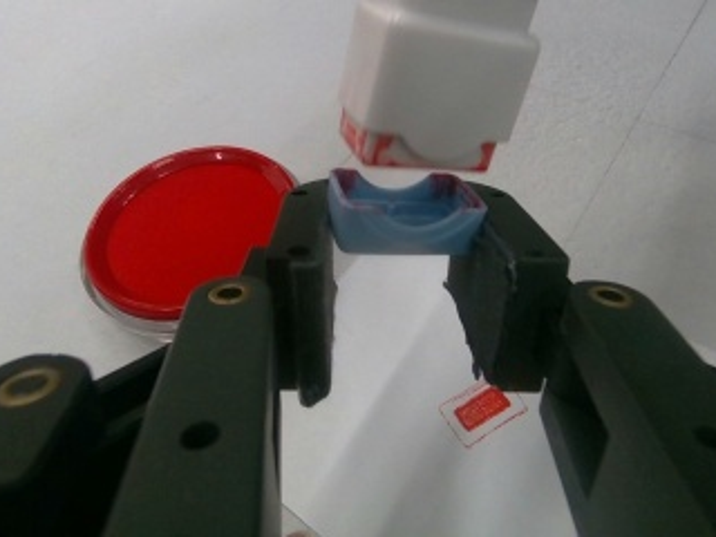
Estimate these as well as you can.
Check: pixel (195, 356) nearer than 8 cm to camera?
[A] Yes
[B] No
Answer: A
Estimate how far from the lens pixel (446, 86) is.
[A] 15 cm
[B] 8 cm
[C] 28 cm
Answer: B
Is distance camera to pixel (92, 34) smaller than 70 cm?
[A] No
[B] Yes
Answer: B
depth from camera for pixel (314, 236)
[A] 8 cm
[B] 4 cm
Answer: A
